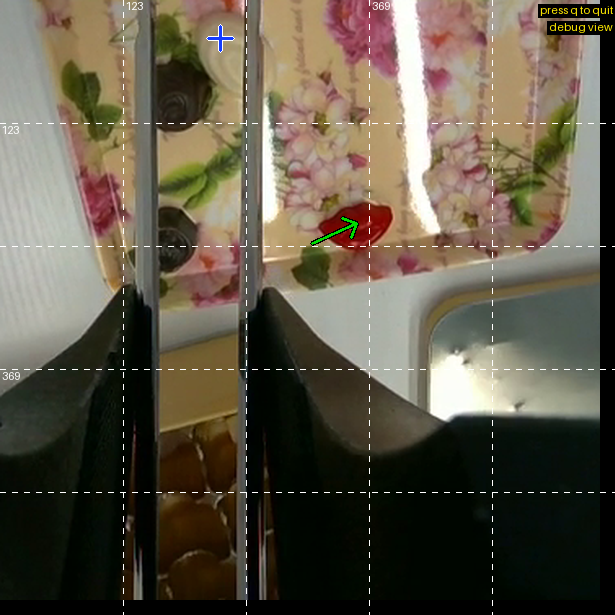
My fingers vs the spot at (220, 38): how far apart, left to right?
right: 7 millimetres
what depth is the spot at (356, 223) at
290 millimetres
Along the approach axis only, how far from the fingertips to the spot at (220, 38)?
132 millimetres
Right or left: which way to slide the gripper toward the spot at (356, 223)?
right
